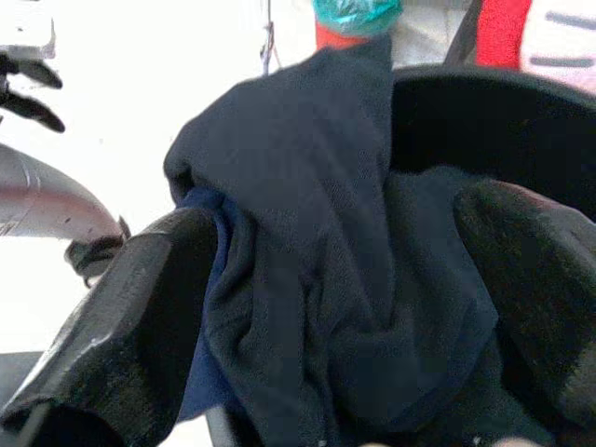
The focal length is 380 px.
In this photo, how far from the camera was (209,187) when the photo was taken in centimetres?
16.4

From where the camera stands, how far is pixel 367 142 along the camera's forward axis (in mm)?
181

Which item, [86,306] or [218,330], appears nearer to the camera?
[86,306]

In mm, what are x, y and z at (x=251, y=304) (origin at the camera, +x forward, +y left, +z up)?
(149, 18, -34)

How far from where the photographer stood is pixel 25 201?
37.9 centimetres

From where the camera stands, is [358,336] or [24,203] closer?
[358,336]

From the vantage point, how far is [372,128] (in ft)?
0.616

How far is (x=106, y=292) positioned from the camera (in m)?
0.063

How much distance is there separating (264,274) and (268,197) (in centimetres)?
3.1

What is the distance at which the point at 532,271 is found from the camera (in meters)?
0.074

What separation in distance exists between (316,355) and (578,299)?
0.342ft

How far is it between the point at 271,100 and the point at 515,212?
5.21 inches

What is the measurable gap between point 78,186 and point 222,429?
42.2 cm

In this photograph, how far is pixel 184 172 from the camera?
0.178 metres

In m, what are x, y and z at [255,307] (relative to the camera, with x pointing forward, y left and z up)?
(0.146, 0.017, -0.035)

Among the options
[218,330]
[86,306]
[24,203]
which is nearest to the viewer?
[86,306]

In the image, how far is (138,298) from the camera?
0.062 meters

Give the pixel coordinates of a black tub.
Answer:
[484, 111]
